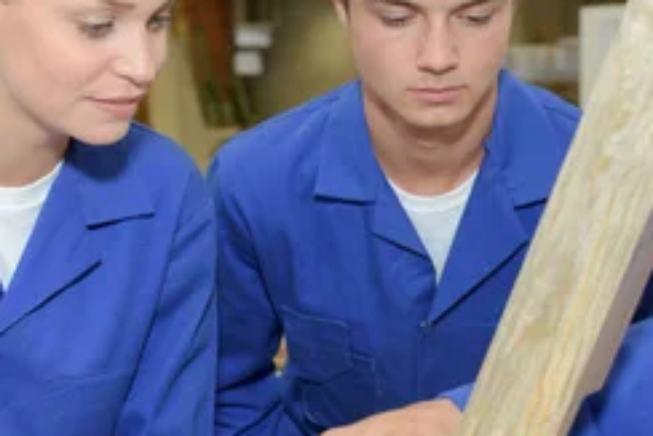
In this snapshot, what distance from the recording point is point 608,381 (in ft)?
3.96

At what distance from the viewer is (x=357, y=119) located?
5.97 feet

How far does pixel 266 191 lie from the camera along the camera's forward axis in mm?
1812

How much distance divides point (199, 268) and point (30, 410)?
23 cm

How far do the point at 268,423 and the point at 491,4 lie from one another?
0.64m

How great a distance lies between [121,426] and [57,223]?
216 mm

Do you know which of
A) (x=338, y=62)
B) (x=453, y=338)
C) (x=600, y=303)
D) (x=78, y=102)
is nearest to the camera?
(x=600, y=303)

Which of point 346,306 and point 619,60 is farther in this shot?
point 346,306

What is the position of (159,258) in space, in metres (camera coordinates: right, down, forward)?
(-0.17, 0.04, 1.45)

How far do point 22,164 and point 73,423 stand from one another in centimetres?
26

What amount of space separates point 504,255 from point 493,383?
834mm

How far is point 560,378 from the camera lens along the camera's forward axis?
2.83 feet

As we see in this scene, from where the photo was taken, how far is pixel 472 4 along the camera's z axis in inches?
63.3

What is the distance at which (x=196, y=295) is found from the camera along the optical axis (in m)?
1.49

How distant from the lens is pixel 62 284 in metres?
1.39

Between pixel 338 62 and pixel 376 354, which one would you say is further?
pixel 338 62

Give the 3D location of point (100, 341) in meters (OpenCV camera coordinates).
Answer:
(-0.22, 0.12, 1.39)

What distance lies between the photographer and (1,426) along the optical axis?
1360 mm

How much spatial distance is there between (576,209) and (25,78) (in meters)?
0.66

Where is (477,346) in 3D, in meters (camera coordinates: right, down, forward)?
(0.19, 0.16, 1.74)

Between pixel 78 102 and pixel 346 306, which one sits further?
pixel 346 306

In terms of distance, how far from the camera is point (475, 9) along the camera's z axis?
1616mm

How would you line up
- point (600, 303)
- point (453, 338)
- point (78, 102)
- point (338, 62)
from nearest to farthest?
point (600, 303) → point (78, 102) → point (453, 338) → point (338, 62)
